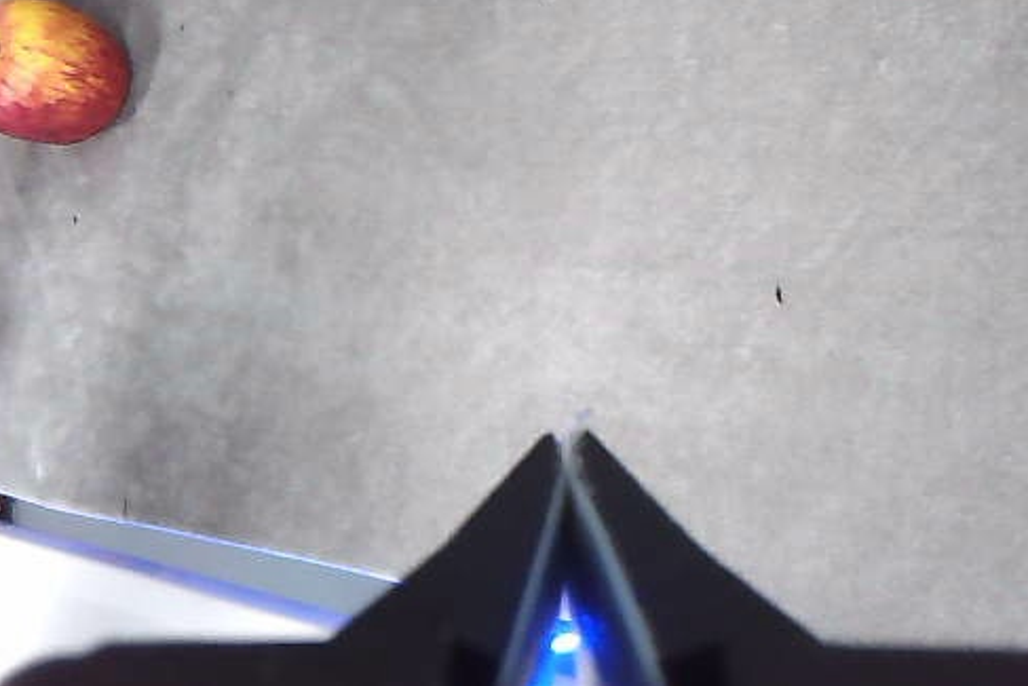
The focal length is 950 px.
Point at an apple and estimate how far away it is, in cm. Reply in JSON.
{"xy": [43, 68], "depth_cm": 46.3}
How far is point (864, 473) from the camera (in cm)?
33.0
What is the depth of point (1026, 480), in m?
0.31
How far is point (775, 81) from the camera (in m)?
0.36
